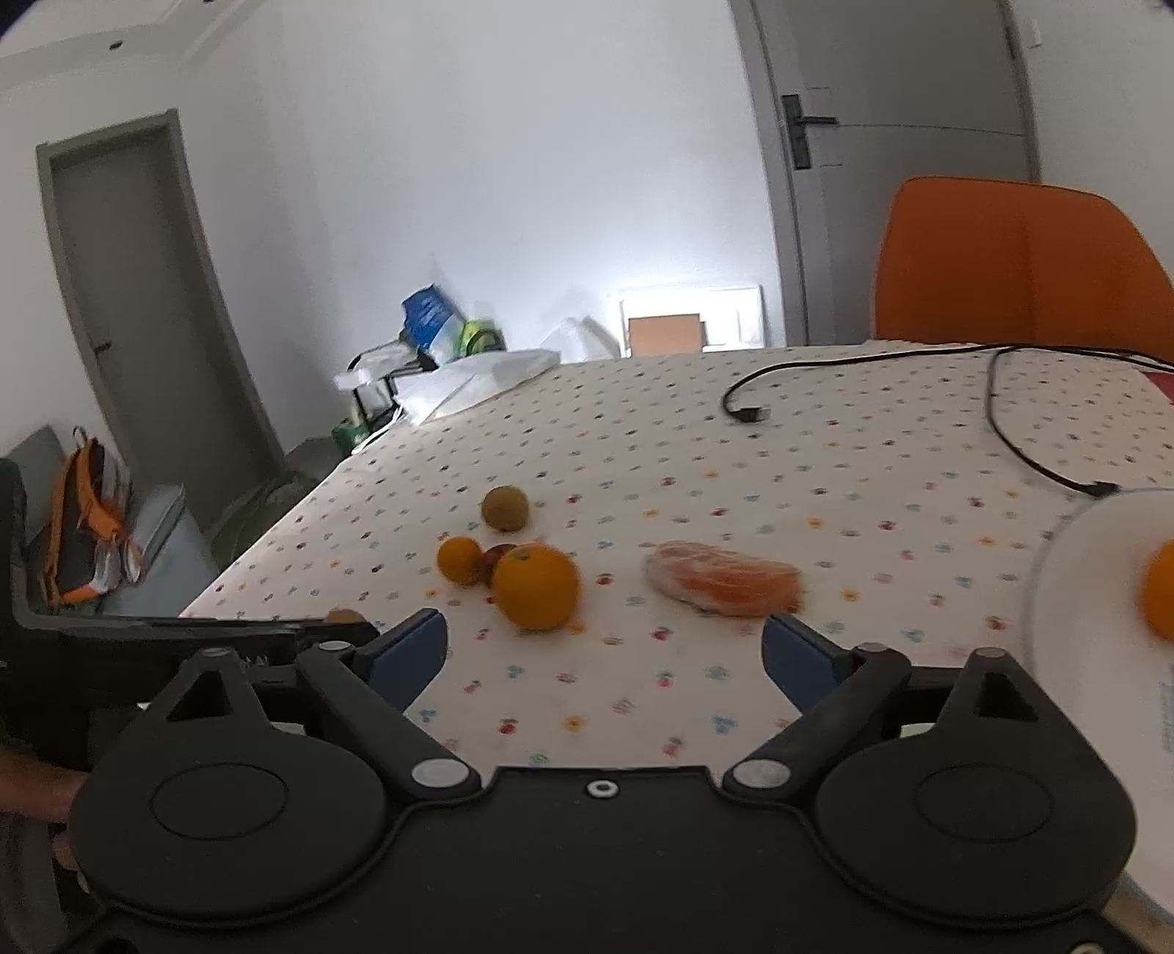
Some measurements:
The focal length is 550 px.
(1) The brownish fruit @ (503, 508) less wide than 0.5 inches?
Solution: no
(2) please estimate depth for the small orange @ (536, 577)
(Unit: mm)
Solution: Somewhere near 229 millimeters.
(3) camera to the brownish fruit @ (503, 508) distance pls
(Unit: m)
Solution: About 0.31 meters.
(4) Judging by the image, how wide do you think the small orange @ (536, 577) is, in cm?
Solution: Approximately 4 centimeters.
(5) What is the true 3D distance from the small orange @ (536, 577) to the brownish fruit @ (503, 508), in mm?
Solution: It's about 88 millimeters.
